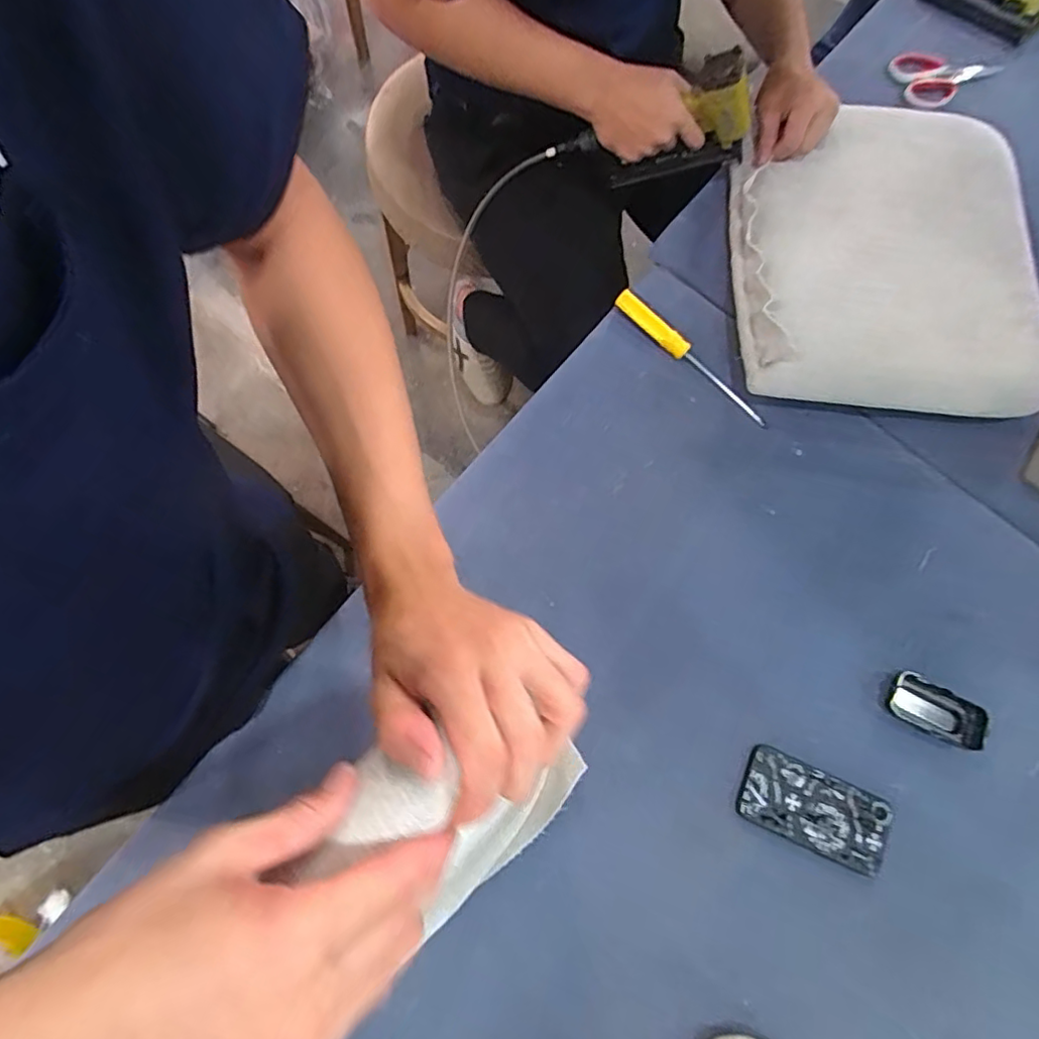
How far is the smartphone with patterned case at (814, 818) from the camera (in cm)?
63.3
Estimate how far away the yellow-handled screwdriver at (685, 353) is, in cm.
74.6
